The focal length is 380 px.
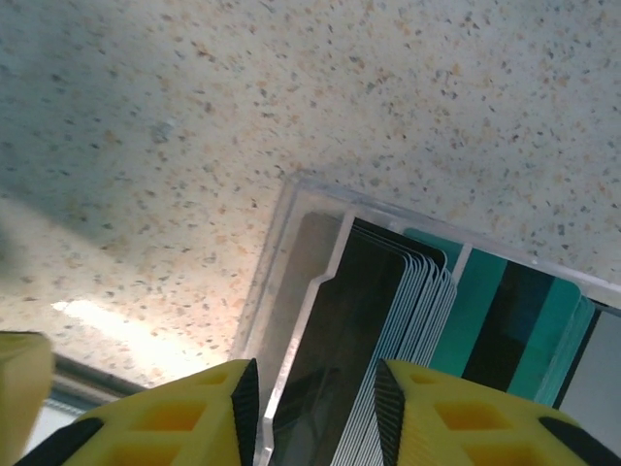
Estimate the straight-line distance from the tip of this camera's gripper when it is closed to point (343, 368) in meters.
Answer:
0.014

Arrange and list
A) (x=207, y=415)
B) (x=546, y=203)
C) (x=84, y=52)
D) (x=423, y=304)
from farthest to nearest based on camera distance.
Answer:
1. (x=546, y=203)
2. (x=84, y=52)
3. (x=423, y=304)
4. (x=207, y=415)

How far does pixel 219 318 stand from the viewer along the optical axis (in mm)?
153

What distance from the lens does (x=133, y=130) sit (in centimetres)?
13.9

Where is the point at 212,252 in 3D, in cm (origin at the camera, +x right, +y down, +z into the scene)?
(-3.9, 0.6, 14.9)

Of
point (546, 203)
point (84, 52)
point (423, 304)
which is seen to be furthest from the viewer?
point (546, 203)

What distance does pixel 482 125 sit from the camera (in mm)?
150

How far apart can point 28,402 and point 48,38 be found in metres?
0.120

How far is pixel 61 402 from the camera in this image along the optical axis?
14.2cm

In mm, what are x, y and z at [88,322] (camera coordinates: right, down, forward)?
(-88, 34, 149)

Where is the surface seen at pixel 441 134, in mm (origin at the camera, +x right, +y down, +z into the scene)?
(51, -40, 149)

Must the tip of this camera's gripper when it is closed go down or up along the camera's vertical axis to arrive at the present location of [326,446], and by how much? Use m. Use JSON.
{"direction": "down", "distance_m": 0.024}

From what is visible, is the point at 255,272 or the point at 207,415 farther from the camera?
the point at 255,272

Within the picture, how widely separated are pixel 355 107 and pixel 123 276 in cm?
11.1

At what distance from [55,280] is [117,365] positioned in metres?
0.041

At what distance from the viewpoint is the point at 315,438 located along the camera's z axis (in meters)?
0.108

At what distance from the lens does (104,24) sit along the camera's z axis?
13.3 centimetres

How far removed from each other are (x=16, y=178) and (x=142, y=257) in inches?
2.09

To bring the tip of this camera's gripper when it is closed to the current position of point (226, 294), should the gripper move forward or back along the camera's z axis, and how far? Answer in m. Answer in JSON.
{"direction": "forward", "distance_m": 0.059}

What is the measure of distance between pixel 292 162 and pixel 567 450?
11.8 cm

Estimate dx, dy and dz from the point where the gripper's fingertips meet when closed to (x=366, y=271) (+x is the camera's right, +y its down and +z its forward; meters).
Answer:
(0.013, -0.025, 0.010)

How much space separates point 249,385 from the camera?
83 millimetres

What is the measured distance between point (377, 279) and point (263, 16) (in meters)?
0.105

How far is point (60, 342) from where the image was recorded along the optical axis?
0.149 meters

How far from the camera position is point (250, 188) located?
146mm

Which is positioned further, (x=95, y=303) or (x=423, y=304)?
(x=95, y=303)

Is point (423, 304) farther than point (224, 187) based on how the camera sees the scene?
No
